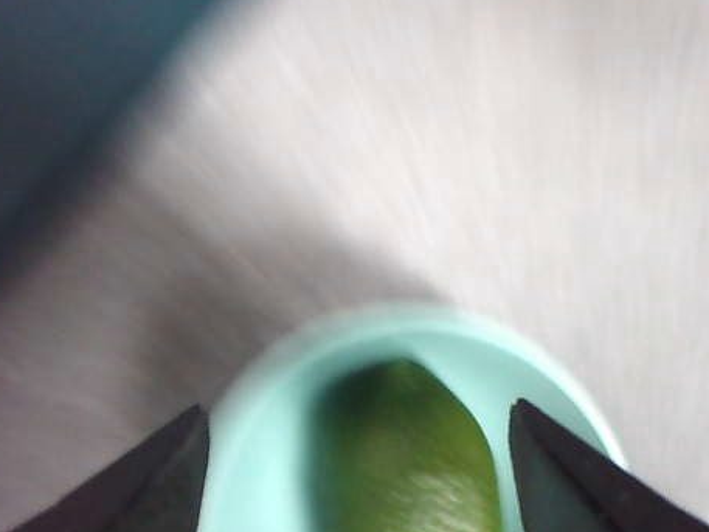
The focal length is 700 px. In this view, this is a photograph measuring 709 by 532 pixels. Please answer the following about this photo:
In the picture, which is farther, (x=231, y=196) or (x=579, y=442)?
(x=231, y=196)

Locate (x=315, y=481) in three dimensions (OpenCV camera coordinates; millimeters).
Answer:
(-12, 69, 226)

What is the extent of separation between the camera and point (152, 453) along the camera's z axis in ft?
0.337

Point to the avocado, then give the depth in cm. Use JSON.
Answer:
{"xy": [413, 503], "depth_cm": 18.7}

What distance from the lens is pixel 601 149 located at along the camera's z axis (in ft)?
0.894

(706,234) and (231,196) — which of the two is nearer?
(231,196)

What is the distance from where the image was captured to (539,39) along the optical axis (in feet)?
0.903

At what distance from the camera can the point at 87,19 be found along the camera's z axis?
0.245 metres

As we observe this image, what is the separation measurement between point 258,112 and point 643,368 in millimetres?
169

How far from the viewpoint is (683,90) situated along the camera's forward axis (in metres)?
0.283

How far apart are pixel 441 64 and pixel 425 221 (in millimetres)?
62

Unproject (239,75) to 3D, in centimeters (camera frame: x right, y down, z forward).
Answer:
(-4.1, -6.9, 25.2)

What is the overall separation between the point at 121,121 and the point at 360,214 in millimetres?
88

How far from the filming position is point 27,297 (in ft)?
0.751

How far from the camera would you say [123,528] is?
0.288ft

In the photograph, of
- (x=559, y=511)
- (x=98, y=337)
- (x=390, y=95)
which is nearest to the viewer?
(x=559, y=511)

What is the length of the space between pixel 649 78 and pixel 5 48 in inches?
9.43

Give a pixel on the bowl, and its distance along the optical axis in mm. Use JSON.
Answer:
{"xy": [244, 503], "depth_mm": 209}

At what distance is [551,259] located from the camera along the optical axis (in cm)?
26.2
